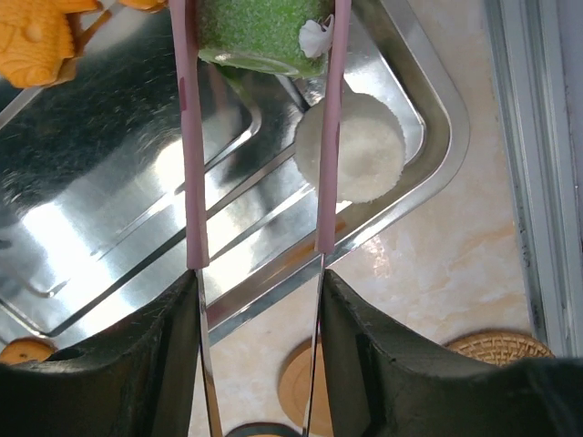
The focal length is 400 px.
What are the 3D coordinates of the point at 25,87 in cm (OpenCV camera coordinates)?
(-12.8, -6.3, 18.2)

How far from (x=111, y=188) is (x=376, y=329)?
0.582 ft

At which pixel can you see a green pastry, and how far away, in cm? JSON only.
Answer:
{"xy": [261, 35], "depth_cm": 14.4}

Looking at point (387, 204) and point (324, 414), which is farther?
point (324, 414)

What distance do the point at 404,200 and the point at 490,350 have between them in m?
0.131

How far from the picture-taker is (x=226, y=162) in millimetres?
214

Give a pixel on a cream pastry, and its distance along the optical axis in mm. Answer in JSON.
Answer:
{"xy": [353, 151], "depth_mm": 187}

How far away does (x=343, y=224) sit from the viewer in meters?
0.228

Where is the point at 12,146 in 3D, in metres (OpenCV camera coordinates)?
(-0.150, -0.039, 0.202)

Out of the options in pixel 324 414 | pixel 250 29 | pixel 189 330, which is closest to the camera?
pixel 189 330

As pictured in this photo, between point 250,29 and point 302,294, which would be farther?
point 302,294

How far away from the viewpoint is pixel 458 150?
211 millimetres

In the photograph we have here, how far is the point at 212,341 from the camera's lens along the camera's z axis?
0.246 m

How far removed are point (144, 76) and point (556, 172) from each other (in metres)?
0.234

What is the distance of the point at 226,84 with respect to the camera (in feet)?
0.654

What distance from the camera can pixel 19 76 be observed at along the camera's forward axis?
0.575ft

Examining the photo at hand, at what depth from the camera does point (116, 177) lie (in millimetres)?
212

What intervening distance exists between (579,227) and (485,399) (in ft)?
0.856

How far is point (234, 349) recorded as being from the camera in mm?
260

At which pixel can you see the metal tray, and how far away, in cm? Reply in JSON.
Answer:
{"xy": [436, 116], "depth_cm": 20.8}
